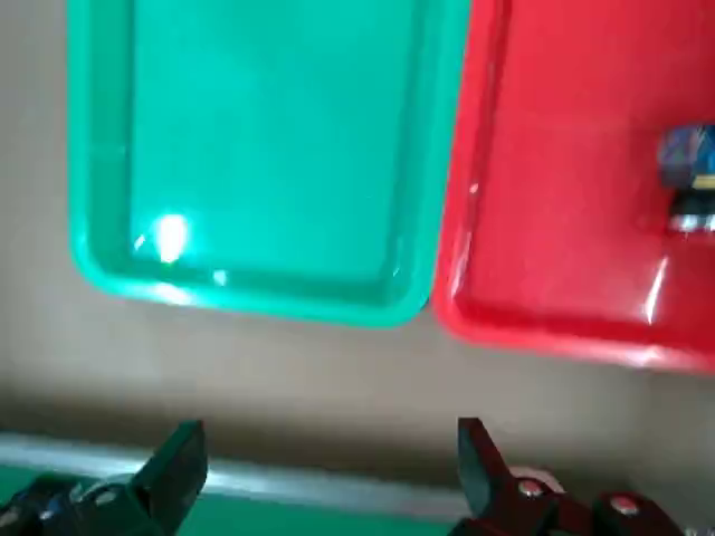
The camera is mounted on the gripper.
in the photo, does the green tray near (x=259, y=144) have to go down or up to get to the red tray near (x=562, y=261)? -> Down
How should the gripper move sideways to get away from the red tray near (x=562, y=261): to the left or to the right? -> Left
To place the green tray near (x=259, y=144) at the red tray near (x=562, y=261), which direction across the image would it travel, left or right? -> Right
